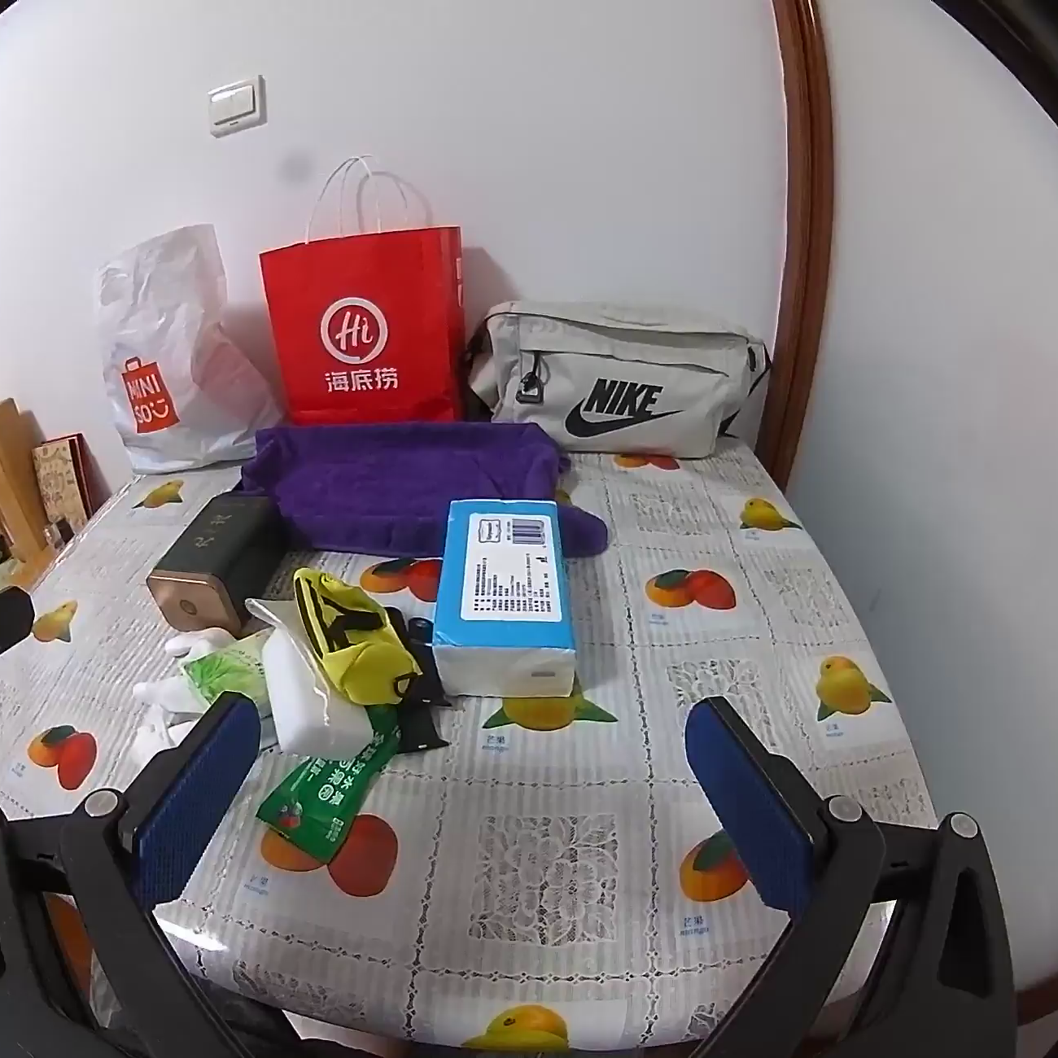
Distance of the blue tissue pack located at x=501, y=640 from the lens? 30.0 cm.
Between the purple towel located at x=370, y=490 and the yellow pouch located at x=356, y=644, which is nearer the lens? Should be the yellow pouch.
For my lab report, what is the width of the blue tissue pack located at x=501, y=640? About 8.6 cm across.
